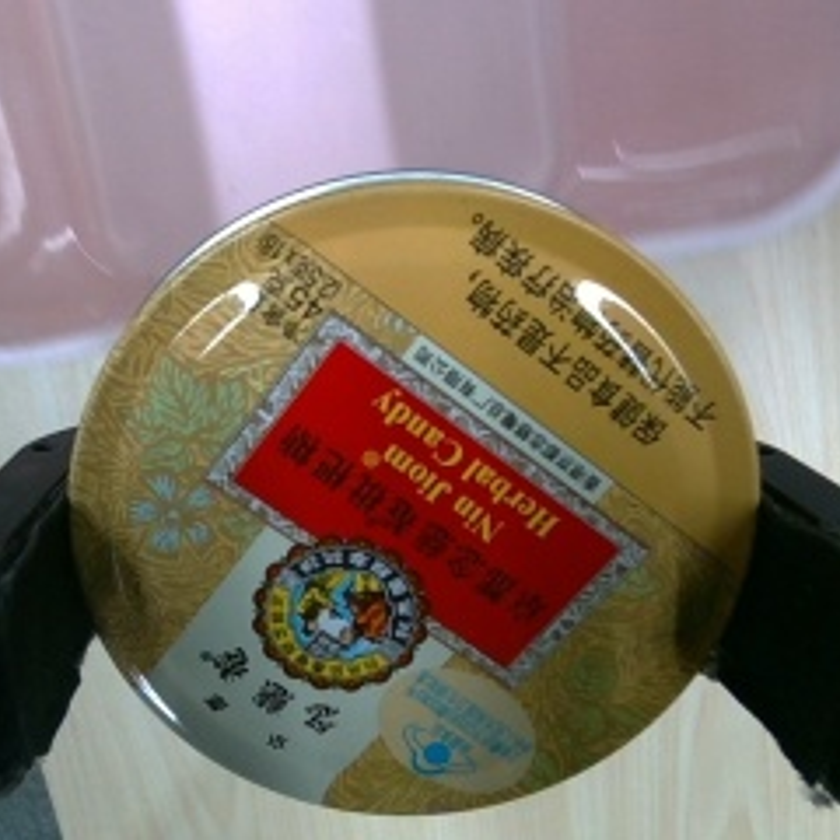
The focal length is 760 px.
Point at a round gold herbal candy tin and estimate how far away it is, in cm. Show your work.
Pixel: (418, 488)
Endpoints: (178, 731), (646, 263)
Size in pixels = √((646 - 178)² + (731 - 263)²) = 662 px
Physical size ≈ 6.1 cm
Depth = focal length · physical size / size in pixels = 760 · 6.1 / 662 = 7.0 cm
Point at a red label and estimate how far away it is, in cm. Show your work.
Pixel: (365, 467)
Endpoints: (287, 410), (561, 610)
Size in pixels = √((561 - 287)² + (610 - 410)²) = 339 px
Physical size ≈ 3.1 cm
Depth = focal length · physical size / size in pixels = 760 · 3.1 / 339 = 6.9 cm
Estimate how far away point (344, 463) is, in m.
0.066
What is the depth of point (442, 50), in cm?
22.4
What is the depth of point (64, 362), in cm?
23.9
